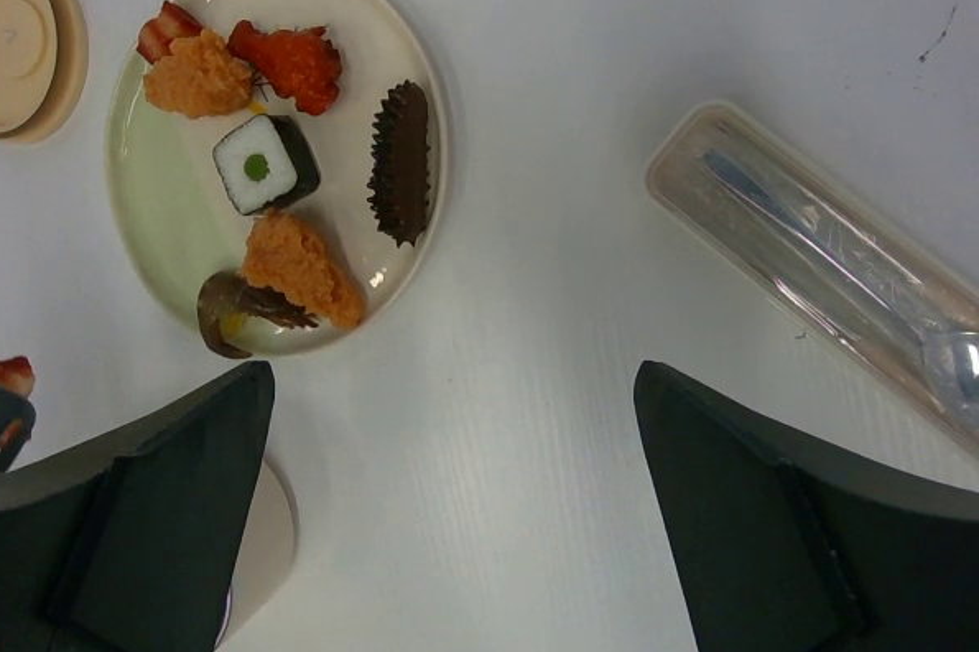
1. fingertips to the tan lid @ (x=0, y=43), forward component along the tool axis only?
0.291 m
2. fingertips to the cream plate @ (x=142, y=229), forward component along the tool axis only?
0.191 m
3. fingertips to the food @ (x=264, y=163), forward component along the tool axis only?
0.174 m
